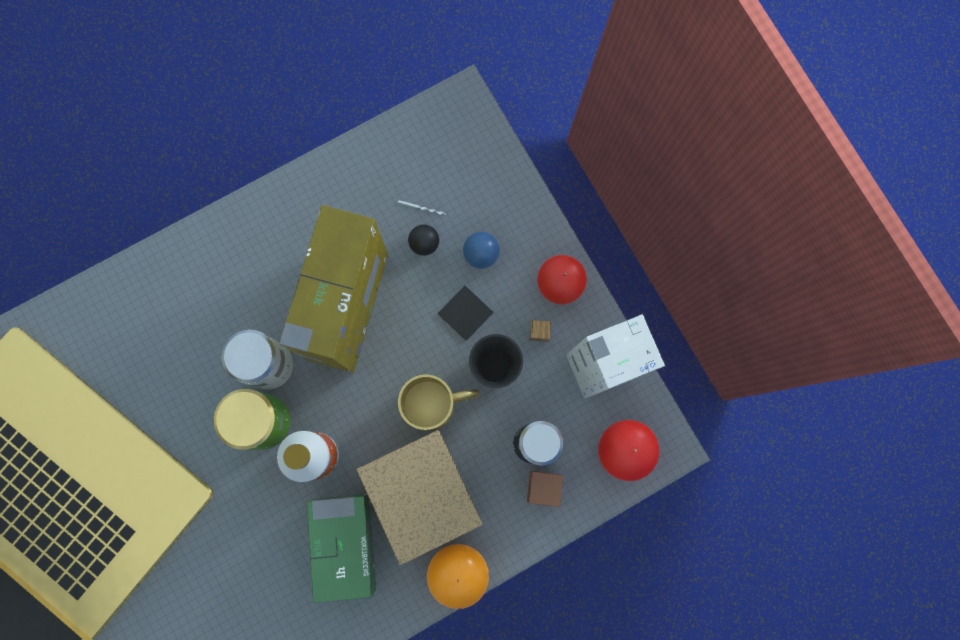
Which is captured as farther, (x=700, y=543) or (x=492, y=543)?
(x=700, y=543)

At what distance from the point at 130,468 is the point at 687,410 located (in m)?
1.16

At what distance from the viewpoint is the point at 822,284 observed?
47.53 inches

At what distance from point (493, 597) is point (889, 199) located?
4.045 ft

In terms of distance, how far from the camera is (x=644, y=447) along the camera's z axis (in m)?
1.12

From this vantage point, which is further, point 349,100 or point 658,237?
point 349,100

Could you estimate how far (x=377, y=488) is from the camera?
1.09m

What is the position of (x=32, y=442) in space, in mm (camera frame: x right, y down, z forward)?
(-590, 162, 1163)

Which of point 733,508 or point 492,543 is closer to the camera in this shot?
point 492,543

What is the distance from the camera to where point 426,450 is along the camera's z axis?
1.10 m

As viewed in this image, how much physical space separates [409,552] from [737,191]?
701 mm

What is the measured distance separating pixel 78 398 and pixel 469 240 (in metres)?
0.56

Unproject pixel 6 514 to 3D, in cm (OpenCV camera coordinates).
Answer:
(-61.7, 25.3, 114.8)

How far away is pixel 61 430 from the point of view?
3.827 feet

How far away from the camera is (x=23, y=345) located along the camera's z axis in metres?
1.18

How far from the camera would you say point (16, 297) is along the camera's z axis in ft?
6.22

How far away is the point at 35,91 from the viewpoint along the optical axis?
1964 millimetres
